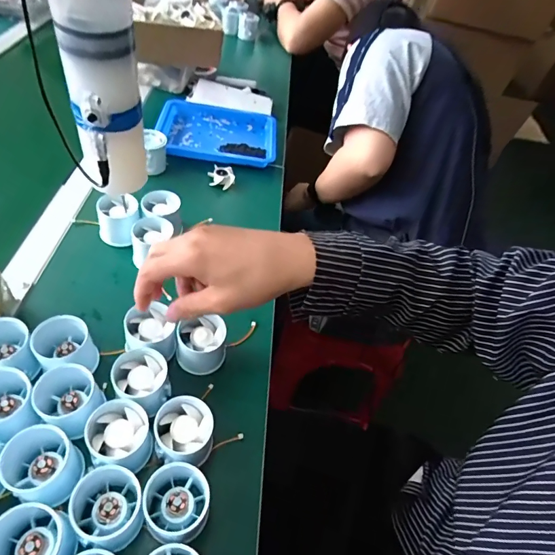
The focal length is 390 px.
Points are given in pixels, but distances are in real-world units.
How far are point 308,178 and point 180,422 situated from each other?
4.381ft

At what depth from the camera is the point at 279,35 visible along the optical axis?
1.204 metres

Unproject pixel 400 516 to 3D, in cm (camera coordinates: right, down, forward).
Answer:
(16.1, 31.8, 52.1)

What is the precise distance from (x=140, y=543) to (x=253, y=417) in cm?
14.7

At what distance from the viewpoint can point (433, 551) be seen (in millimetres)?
449

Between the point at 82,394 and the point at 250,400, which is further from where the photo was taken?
the point at 250,400

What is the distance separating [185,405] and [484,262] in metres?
0.326

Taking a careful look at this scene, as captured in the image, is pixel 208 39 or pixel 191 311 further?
pixel 208 39

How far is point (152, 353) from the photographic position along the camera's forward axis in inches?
14.99

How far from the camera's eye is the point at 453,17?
1977 millimetres

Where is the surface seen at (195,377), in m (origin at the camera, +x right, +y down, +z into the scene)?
(-0.091, 0.110, 0.421)

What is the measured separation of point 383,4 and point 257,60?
0.428m

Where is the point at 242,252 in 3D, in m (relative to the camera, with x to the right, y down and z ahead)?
(-0.030, -0.020, 0.312)

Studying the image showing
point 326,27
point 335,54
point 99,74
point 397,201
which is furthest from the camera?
point 335,54

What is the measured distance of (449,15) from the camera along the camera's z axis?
1935 millimetres

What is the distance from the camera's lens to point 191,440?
1.126 ft

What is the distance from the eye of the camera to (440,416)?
0.837 meters

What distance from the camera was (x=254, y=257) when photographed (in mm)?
313

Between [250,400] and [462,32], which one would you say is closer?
[250,400]

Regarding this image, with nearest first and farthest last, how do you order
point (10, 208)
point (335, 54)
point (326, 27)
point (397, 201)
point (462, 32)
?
point (397, 201) → point (10, 208) → point (326, 27) → point (335, 54) → point (462, 32)

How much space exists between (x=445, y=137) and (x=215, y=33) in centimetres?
51.8

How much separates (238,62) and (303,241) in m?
1.026

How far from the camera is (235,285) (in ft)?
1.054
